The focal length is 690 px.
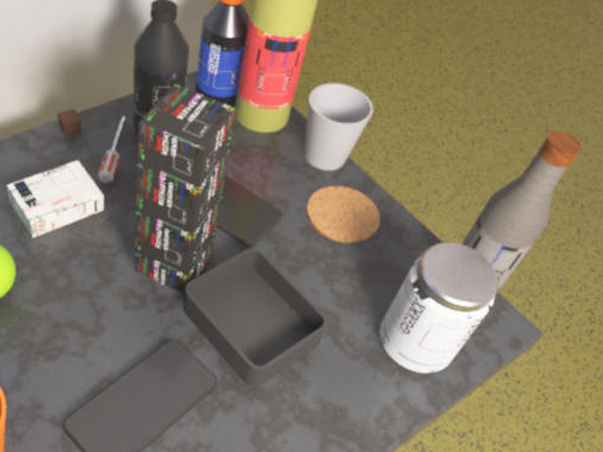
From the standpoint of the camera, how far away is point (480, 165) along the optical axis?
6.525 feet

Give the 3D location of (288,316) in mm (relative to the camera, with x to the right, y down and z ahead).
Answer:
(-15, 99, 748)

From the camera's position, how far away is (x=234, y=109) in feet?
2.058

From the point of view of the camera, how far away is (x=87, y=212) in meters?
0.779

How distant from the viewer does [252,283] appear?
2.518ft

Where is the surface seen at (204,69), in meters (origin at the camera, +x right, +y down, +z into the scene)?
(-0.132, -0.211, 0.928)

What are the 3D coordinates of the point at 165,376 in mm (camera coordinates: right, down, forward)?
(-134, 149, 663)

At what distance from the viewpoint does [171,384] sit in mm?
659

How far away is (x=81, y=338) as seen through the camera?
679 mm

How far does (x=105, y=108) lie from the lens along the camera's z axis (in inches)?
35.92

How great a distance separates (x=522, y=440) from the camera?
1439mm

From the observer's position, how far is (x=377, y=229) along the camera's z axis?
86.0cm
